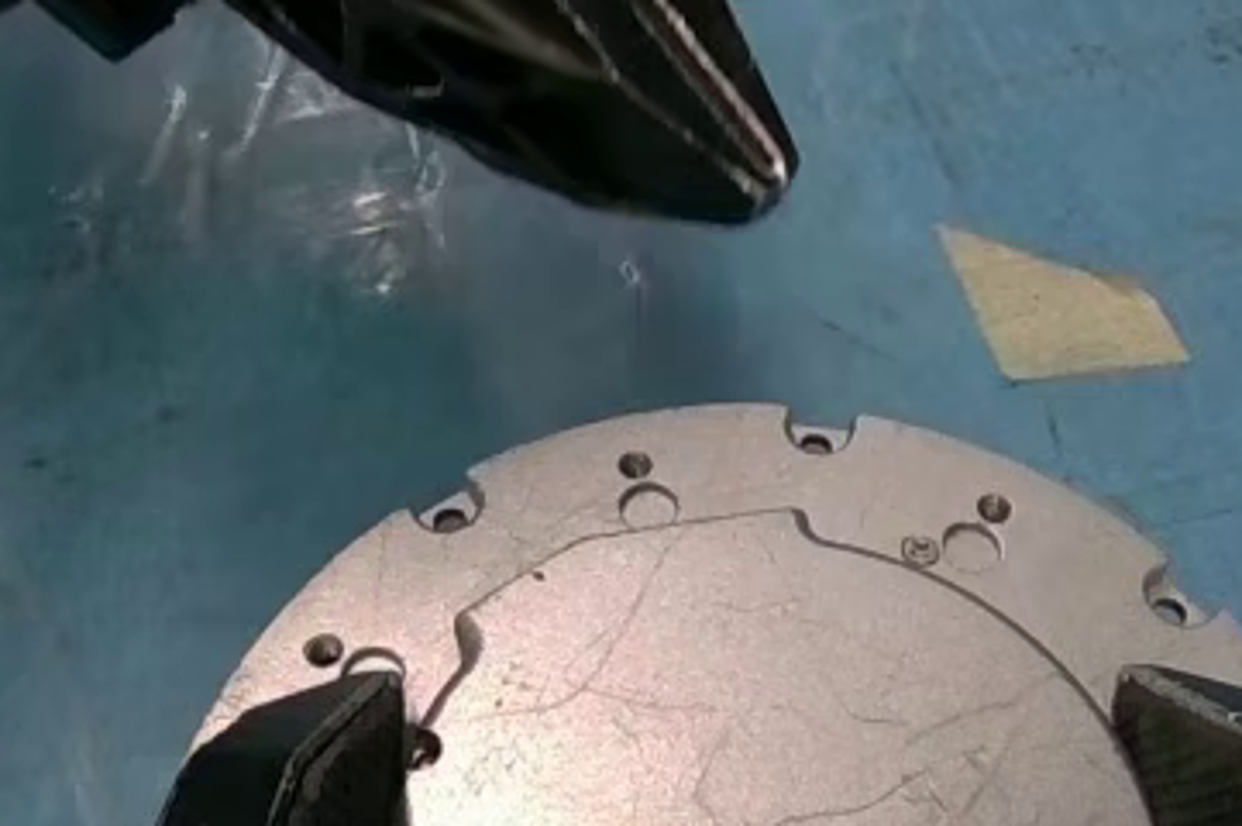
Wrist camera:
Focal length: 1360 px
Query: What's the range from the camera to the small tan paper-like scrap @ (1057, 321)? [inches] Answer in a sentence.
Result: The small tan paper-like scrap @ (1057, 321) is at a depth of 7.0 inches.
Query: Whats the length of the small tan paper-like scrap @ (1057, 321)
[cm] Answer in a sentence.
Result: Measured along its longest side, the small tan paper-like scrap @ (1057, 321) is about 2.9 centimeters.
